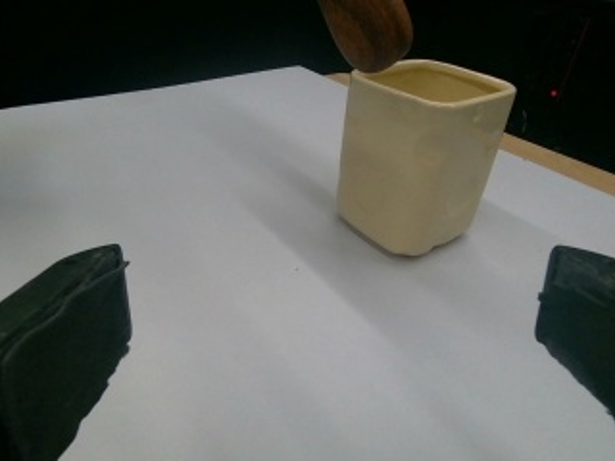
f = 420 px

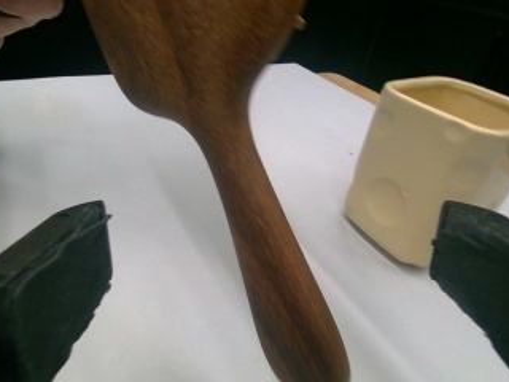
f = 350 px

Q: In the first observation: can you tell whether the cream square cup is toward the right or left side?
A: right
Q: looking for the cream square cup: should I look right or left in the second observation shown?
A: right
